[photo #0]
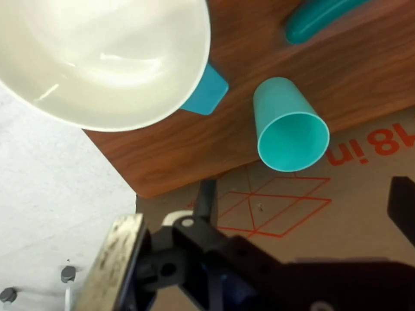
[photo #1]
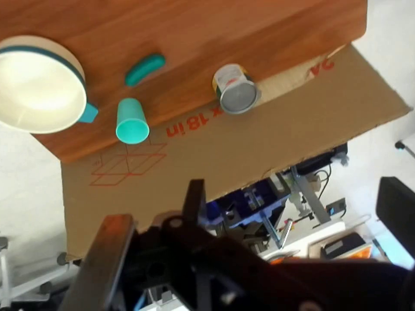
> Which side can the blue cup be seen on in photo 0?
right
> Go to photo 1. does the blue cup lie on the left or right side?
left
